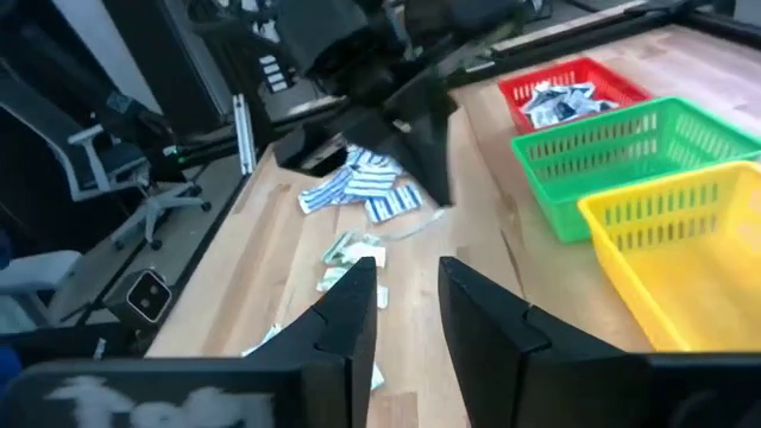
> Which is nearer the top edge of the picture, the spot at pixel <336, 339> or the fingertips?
The fingertips
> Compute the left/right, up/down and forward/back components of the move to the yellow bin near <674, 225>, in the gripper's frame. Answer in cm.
Right 20.5 cm; down 5.2 cm; forward 16.2 cm
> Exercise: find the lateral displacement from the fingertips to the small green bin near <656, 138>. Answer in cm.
Right 25.2 cm
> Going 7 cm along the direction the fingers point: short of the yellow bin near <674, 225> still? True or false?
True
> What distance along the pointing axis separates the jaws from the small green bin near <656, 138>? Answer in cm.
26.9 cm
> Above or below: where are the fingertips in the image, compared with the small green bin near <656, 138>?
Below
